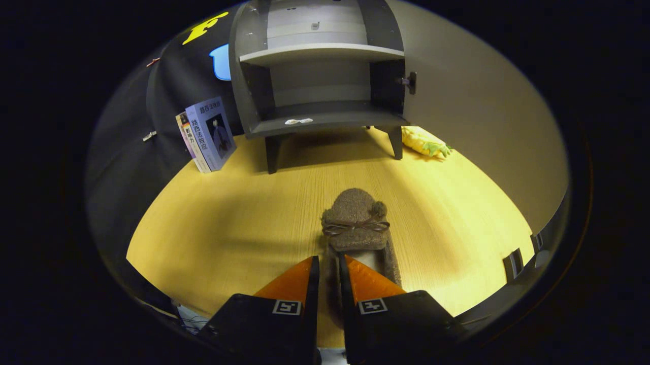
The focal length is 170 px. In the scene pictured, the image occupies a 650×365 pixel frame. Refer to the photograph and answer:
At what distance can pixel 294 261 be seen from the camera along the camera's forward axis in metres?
0.209

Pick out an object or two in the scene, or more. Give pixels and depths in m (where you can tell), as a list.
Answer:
- yellow plush toy (424,142): 0.363 m
- wooden tabletop (228,223): 0.262 m
- grey shoe cabinet (320,81): 0.439 m
- brown fuzzy slipper (358,226)
- knob (409,81): 0.227 m

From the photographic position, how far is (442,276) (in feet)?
0.545

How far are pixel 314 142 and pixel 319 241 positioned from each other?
35.7cm

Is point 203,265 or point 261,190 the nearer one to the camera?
point 203,265

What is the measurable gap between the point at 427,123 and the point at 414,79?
105 mm

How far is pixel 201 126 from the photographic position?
12.30 inches

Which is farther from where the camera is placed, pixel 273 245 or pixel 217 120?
pixel 217 120

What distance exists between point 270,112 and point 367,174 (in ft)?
1.096

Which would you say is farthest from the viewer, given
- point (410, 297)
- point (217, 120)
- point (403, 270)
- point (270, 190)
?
point (217, 120)

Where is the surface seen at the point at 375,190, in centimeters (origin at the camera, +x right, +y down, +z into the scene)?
(9.0, 0.4, 31.3)

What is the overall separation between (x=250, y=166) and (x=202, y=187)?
0.152 metres

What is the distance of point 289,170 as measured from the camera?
380 mm

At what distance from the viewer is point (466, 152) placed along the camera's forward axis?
0.166m

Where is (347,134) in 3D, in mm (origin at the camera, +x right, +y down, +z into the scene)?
(61, -212, 527)

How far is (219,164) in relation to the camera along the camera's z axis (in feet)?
1.358

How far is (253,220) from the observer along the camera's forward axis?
26.8 cm

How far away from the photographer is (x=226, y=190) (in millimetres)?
338
